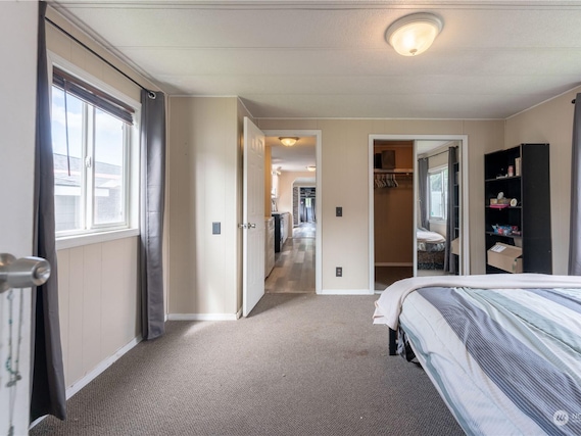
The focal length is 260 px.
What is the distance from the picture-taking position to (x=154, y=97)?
2332 mm

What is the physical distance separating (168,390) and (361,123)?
10.8ft

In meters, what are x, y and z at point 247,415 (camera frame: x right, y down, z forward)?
(-0.23, 1.08, 1.46)

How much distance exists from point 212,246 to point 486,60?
112 inches

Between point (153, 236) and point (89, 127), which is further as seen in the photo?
point (153, 236)

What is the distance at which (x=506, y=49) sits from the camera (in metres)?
1.83

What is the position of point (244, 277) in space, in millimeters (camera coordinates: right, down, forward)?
(-460, 600, 2714)

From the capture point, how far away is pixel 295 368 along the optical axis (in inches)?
73.2

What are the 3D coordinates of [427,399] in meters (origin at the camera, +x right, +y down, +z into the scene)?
(0.81, 1.06, 1.52)

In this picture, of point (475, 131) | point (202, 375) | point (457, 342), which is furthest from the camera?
point (475, 131)

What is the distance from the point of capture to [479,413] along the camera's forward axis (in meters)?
0.79

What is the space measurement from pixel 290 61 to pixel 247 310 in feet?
7.59

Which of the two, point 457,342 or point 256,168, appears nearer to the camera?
point 457,342

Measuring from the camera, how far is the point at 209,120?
8.88 feet

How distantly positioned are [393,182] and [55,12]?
15.1 feet

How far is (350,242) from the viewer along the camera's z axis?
133 inches

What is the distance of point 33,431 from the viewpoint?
1403 millimetres

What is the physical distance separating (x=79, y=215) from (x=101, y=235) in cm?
19

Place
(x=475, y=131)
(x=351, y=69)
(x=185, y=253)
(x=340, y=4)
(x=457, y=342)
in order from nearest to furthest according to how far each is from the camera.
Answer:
(x=457, y=342), (x=340, y=4), (x=351, y=69), (x=185, y=253), (x=475, y=131)

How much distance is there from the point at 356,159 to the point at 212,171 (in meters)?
1.78

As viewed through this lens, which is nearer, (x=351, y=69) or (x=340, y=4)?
(x=340, y=4)

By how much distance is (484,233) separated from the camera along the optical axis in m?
3.26

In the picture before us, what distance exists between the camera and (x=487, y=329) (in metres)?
1.04
